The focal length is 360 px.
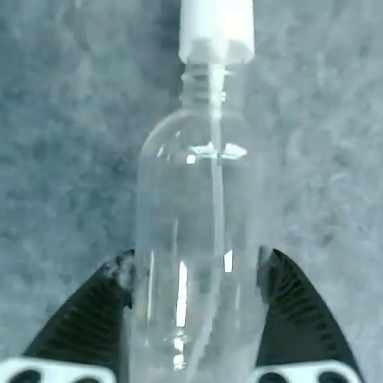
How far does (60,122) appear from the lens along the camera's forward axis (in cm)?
12.1

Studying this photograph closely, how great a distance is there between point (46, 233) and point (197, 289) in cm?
5.5

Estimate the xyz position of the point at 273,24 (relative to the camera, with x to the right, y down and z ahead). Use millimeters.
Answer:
(28, -58, 124)

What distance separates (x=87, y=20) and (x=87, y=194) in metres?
0.057

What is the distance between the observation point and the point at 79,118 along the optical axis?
0.121 metres

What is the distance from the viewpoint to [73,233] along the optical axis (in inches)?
4.91

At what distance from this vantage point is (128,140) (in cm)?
12.3

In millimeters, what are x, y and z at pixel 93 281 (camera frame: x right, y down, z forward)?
(-28, 25, 104)

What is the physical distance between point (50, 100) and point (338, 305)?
0.418 feet

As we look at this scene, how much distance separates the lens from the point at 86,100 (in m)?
0.121

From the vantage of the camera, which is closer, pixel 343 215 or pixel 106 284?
pixel 106 284

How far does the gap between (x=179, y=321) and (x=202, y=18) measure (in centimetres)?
9.8

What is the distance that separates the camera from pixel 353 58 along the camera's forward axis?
5.04 inches

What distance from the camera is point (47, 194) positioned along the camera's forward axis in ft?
0.402

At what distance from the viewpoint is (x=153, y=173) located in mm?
120

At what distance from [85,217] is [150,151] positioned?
32 mm

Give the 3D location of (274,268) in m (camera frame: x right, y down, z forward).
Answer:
(0.026, 0.024, 0.112)

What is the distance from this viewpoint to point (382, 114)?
0.429ft

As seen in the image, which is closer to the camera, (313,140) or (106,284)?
(106,284)

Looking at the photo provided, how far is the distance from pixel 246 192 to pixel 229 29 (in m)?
0.051
